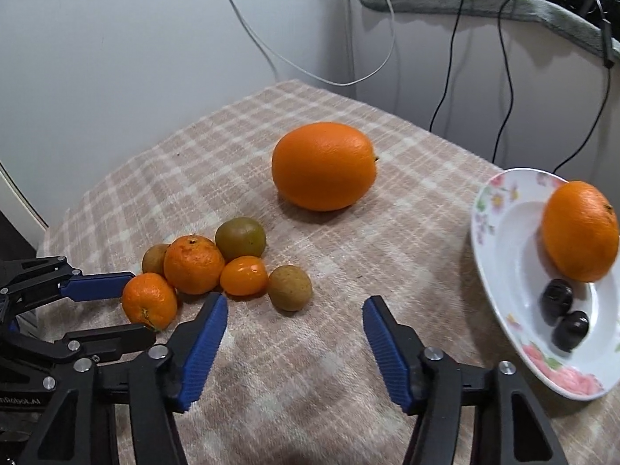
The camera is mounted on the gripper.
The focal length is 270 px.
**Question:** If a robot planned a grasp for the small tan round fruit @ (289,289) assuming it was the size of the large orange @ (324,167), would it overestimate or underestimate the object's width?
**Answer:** overestimate

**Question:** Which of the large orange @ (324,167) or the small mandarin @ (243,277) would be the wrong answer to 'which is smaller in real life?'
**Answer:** the large orange

